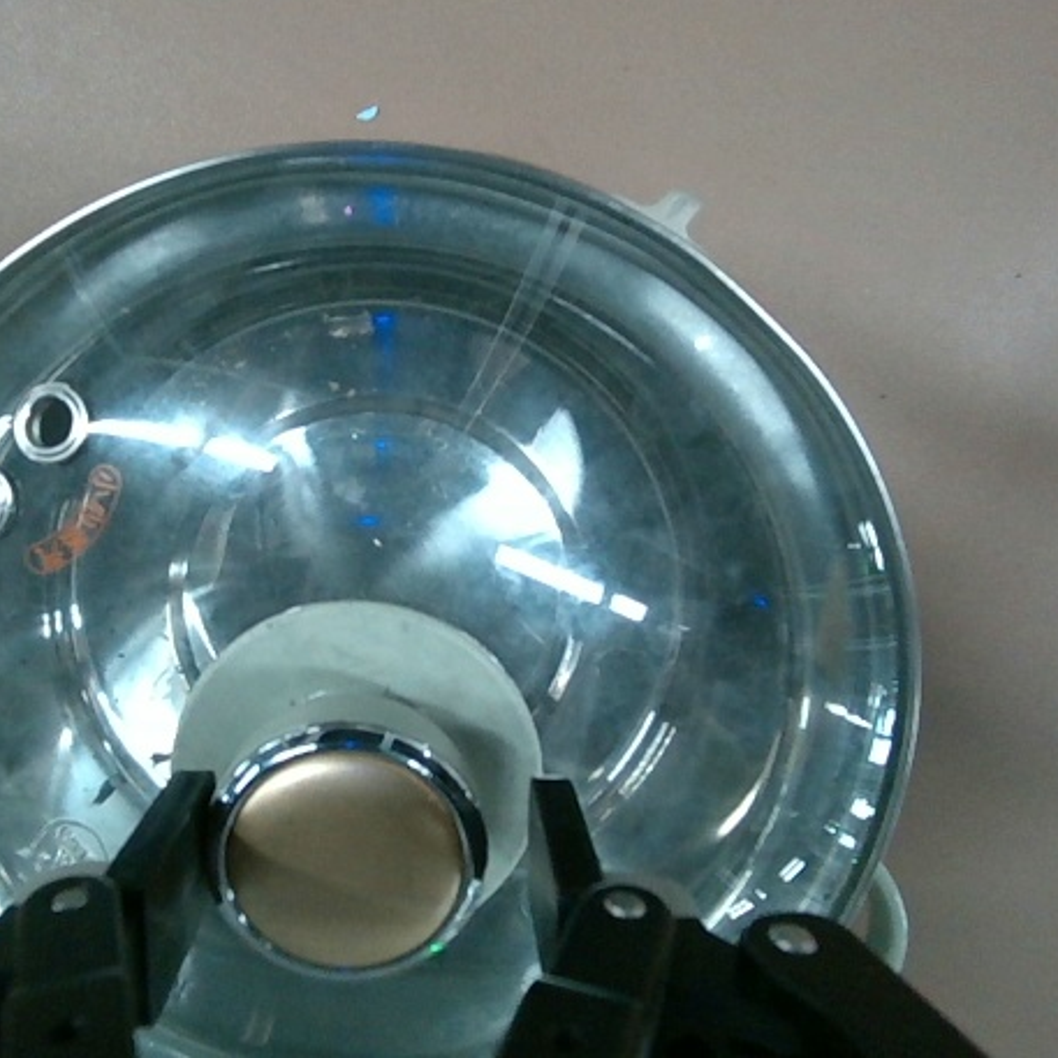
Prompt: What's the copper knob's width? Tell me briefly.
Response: It's about 1.5 in across.

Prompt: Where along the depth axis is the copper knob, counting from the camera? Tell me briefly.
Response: I'd say 5.5 in.

